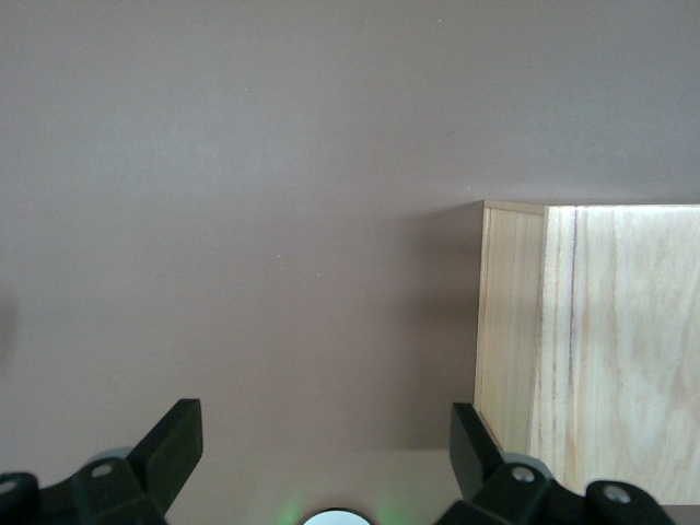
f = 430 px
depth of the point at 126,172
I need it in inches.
24.4 inches
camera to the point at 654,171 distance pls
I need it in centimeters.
62.7 centimeters
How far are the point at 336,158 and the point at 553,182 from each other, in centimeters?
32.5 centimeters
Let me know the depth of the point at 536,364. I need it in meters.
0.452 meters
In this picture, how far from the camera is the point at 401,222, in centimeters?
63.6 centimeters
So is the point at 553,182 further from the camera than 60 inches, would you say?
nope
